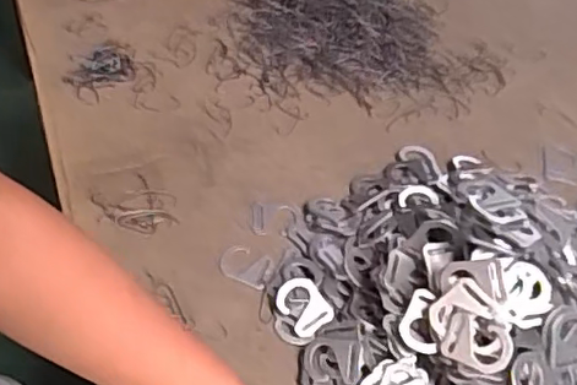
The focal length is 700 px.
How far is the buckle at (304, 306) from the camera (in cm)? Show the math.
Opposite edges: (303, 277), (303, 344)
True size ≈ 5.4 cm
Apparent size = 344 − 277 = 67 px
Distance from the camera = focal length × true size ÷ apparent size = 700 × 5.4 ÷ 67 = 56.4 cm
